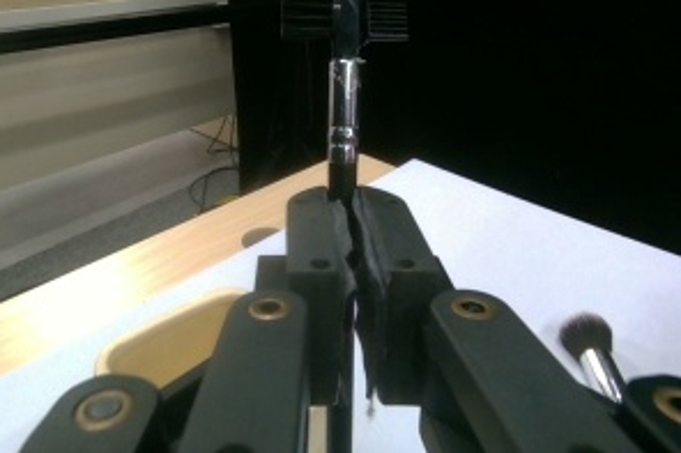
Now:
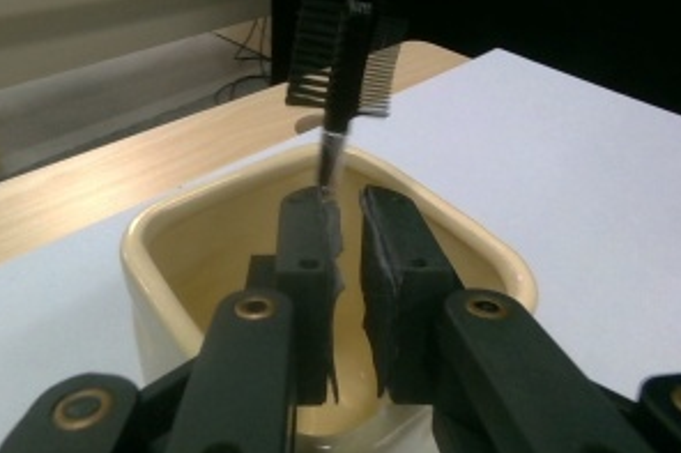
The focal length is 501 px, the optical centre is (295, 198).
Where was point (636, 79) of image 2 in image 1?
[551, 166]
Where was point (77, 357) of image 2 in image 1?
hidden
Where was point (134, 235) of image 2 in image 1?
[106, 360]
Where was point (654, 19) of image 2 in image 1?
[557, 117]
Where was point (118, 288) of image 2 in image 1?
hidden
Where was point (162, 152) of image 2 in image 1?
[132, 269]
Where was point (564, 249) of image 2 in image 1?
hidden
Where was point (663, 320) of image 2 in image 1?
hidden
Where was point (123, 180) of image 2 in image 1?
[100, 295]
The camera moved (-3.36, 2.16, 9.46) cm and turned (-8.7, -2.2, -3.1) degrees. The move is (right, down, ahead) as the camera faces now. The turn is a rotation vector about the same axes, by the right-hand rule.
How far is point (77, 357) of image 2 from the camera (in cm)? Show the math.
Same point in image 1: hidden, so can't triangulate
Depth ≈ 21.2 cm
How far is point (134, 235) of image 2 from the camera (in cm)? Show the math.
Same point in image 1: (106, 360)
Lens distortion: small
With the camera's turn undone = (106, 360) rotated by (8.7, 2.2, 3.1) degrees = (128, 268)
Parallax in y = 268 - 235 = 33 px
Pixels from centre = 268 - 198 = 70 px
Depth = (focal length · move down - pixels from centre · move ahead) / parallax = (501 · 2.16 - 70 · 9.46) / 33 = (1082.16 - 662.2) / 33 = 419.96 / 33 = 12.7 cm
